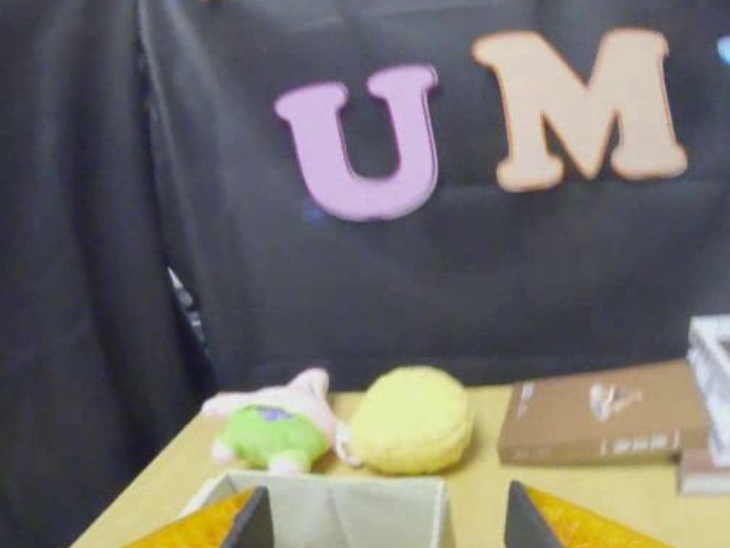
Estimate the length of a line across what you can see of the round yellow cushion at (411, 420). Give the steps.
True span ≈ 15.0 cm
Endpoints: (351, 420), (472, 420)
Apparent span = 472 - 351 = 121 px
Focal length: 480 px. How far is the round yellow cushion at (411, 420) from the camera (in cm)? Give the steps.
Distance = focal length * true span / apparent span = 480 * 15.0 / 121 = 59.5 cm
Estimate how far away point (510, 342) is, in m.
0.871
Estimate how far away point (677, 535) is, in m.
0.382
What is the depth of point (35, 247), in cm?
60.3
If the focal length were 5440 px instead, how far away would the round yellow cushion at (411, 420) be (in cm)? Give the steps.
Distance = focal length * true span / apparent span = 5440 * 15.0 / 121 = 674.4 cm
